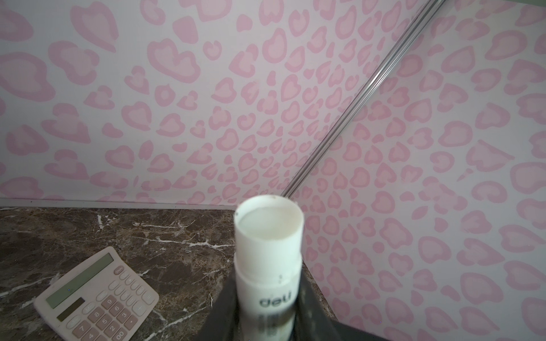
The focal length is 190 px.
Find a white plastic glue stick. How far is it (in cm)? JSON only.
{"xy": [266, 263], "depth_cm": 5.9}
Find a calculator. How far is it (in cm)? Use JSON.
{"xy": [97, 304], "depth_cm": 32.6}
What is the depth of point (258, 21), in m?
0.426
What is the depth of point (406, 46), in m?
0.636
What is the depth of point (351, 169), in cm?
73.1
